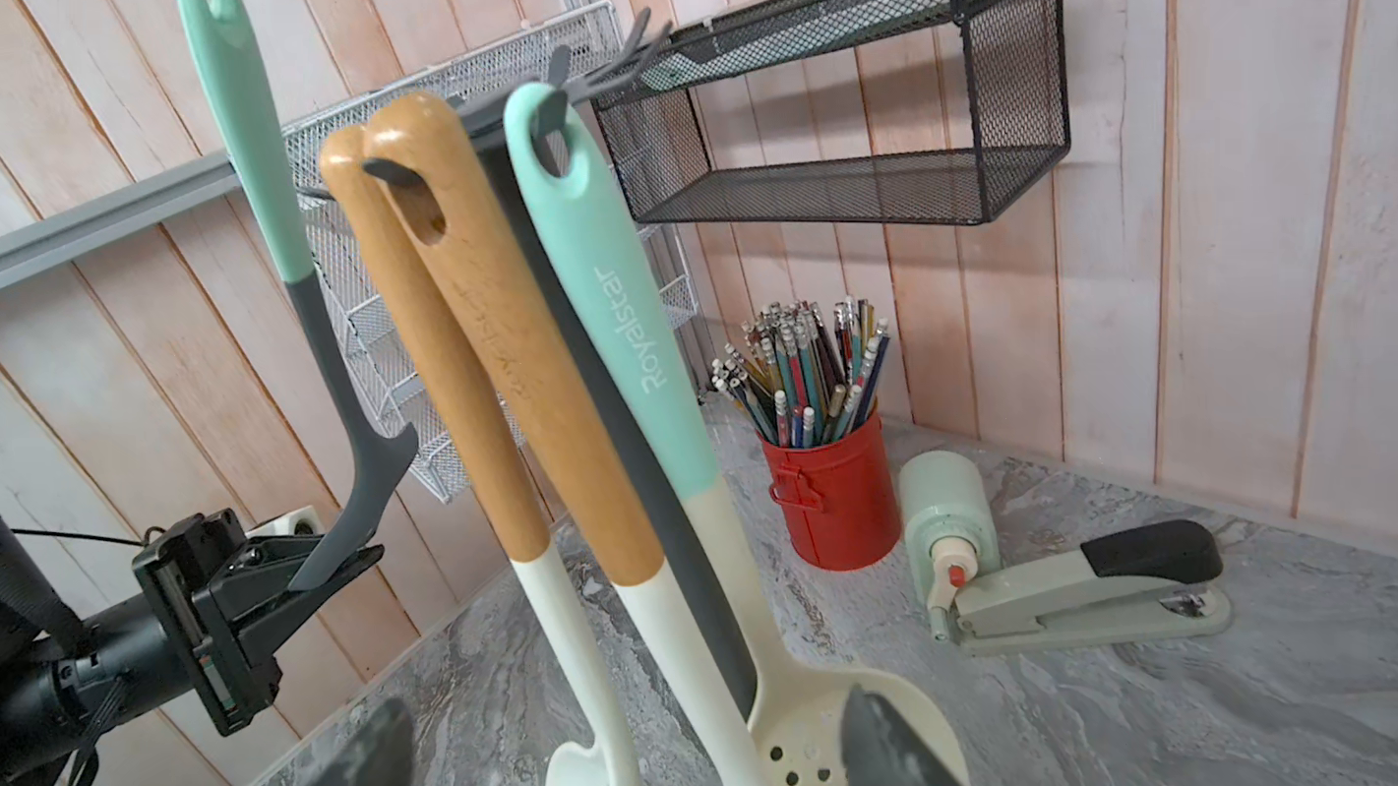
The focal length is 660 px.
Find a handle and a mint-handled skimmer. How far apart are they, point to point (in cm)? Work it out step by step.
Handle: pixel (442, 197), depth ≈ 14.4 cm
Mint-handled skimmer: pixel (579, 212), depth ≈ 15.1 cm
Offset across the image ≈ 3.0 cm
Depth offset = 15.1 - 14.4 = 0.7 cm
Straight-line distance = √(offset across the image² + depth offset²) = √(3.0² + 0.7²) = 3.1 cm
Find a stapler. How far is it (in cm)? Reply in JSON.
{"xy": [1124, 590], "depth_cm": 40.1}
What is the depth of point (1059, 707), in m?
0.394
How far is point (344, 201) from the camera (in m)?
0.160
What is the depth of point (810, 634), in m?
0.499
